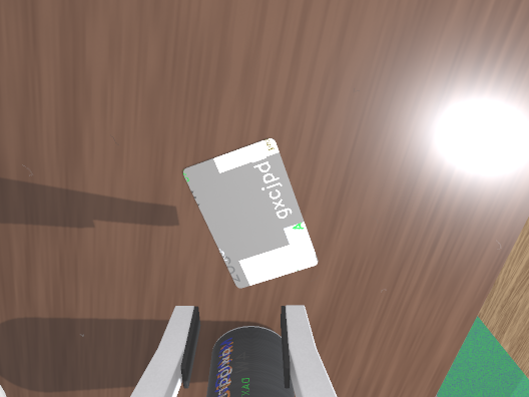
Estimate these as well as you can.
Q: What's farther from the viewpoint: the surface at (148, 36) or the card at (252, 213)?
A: The card at (252, 213).
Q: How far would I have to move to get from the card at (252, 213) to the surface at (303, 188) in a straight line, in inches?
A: 1.3in.
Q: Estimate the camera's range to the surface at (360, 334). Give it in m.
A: 0.252m.
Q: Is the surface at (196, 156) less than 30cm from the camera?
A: Yep.
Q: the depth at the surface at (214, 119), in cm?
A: 18.8cm.
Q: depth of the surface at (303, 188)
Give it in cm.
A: 20.6cm.
